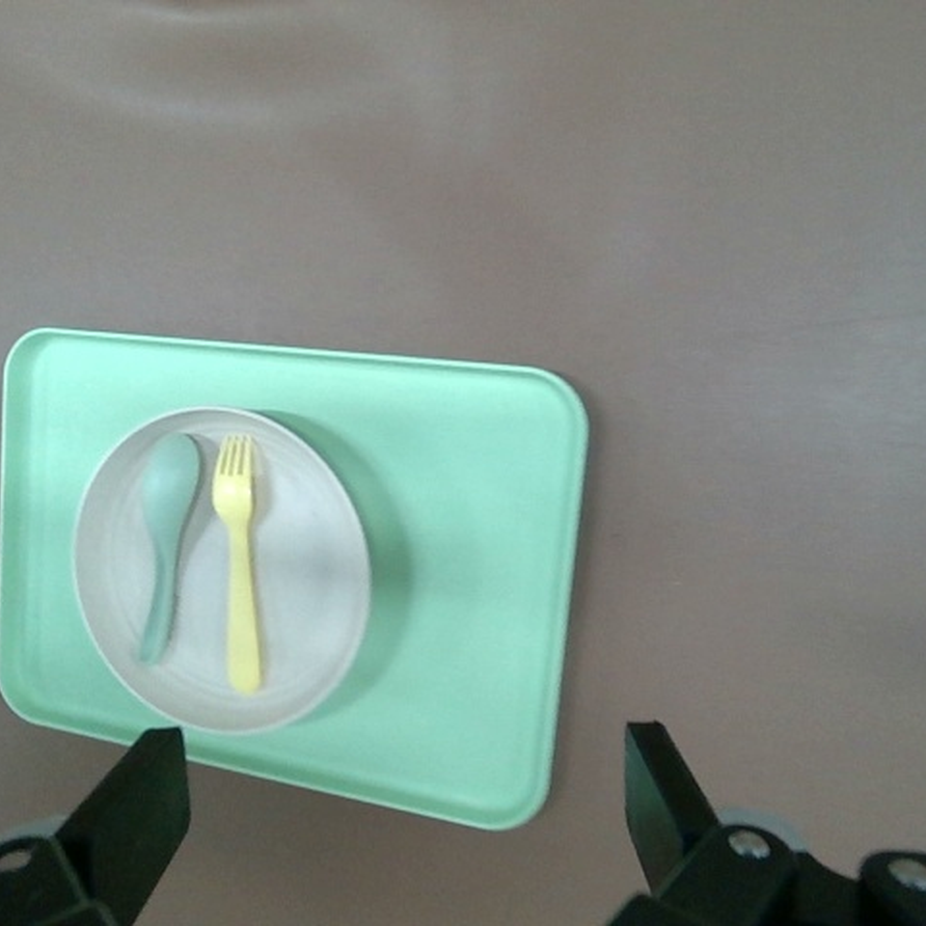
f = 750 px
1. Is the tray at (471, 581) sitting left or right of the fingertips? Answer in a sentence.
Relative to my fingers, the tray at (471, 581) is on my right.
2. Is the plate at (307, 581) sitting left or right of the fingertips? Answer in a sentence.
Relative to my fingers, the plate at (307, 581) is on my left.
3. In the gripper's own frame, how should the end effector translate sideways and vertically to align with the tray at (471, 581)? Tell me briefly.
It's 2.2cm to the right and 3.7cm down.
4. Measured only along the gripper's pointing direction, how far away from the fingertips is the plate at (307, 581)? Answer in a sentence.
The approach-axis offset between the TCP and the plate at (307, 581) is 28.2cm.
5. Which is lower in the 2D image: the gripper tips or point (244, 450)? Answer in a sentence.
The gripper tips are lower in the 2D image.
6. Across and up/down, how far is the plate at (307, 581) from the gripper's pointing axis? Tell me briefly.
It's 7.6cm to the left and 4.2cm down.
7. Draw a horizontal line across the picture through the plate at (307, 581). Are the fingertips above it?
No.
